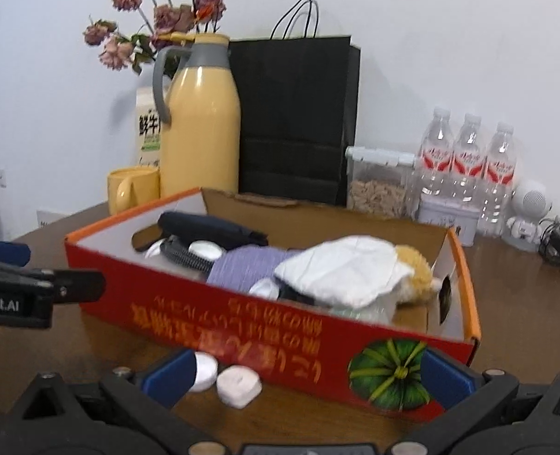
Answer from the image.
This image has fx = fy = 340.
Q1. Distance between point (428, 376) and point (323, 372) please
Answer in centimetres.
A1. About 9.2 cm apart.

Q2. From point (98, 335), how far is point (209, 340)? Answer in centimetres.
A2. Estimated: 11.3 cm.

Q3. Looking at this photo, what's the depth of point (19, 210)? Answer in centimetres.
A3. Estimated at 125.9 cm.

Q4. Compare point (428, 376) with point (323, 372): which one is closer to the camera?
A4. I'd say point (428, 376).

